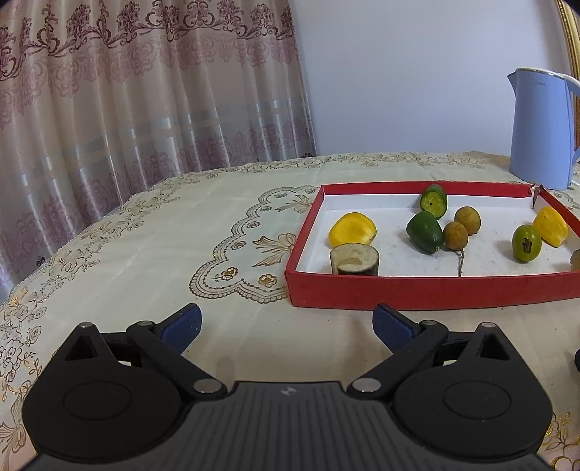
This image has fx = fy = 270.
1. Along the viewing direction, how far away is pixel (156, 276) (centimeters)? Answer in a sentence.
I'd estimate 27.4 centimetres.
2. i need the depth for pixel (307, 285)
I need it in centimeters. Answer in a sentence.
It's roughly 18.8 centimetres from the lens.
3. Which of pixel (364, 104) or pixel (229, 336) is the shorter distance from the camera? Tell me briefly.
Closer: pixel (229, 336)
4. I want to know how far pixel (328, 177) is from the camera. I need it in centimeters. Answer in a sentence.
The depth is 47.4 centimetres.
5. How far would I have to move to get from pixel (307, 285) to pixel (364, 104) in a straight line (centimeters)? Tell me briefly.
Somewhere around 118.8 centimetres.
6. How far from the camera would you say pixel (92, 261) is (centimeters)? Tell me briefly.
Around 33.5 centimetres.
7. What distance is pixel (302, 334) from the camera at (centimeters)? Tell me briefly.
17.9 centimetres or so.
